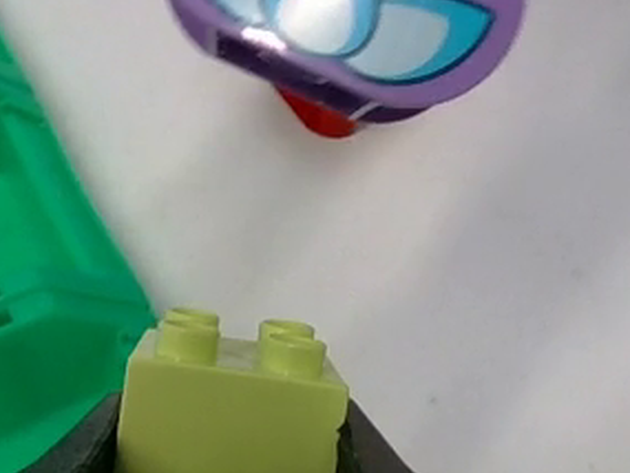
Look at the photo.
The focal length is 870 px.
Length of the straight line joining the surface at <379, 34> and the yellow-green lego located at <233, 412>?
6.5 centimetres
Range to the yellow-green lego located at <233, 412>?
12.1 centimetres
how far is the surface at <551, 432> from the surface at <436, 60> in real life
26.4 centimetres
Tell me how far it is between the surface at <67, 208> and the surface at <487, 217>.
19.9 centimetres
